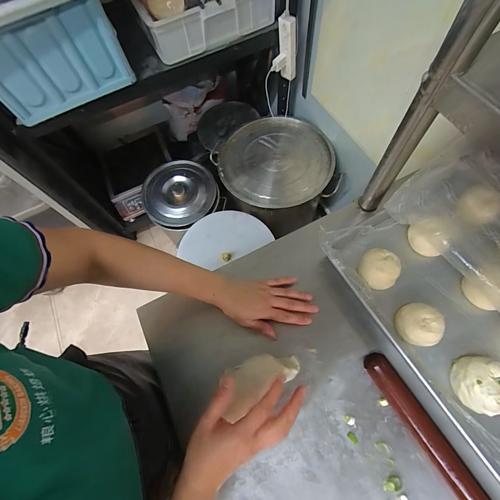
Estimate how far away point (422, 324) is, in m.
0.429
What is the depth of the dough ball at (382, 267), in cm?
48.8
